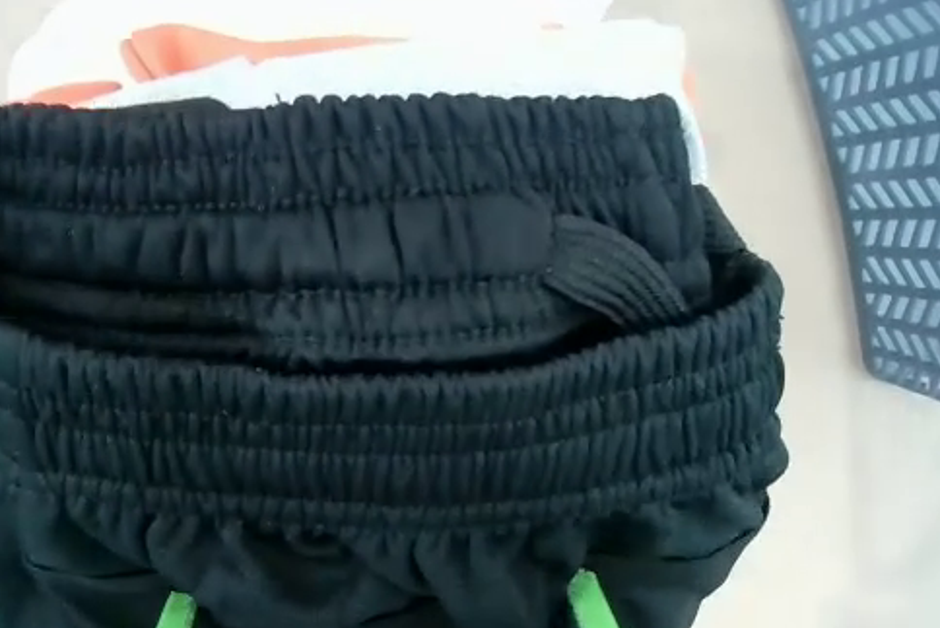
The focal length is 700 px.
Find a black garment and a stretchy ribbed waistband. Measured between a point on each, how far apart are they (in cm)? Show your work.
Black garment: at (356, 370), depth ≈ 9.5 cm
Stretchy ribbed waistband: at (352, 224), depth ≈ 9.0 cm
Offset across the image ≈ 1.9 cm
Depth offset = 9.5 − 9.0 = 0.5 cm
Total distance = √(offset across the image² + depth offset²) = √(1.9² + 0.5²) = 2.0 cm
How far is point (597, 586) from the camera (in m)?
0.119
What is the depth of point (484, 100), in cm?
8.8
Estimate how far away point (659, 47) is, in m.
0.118
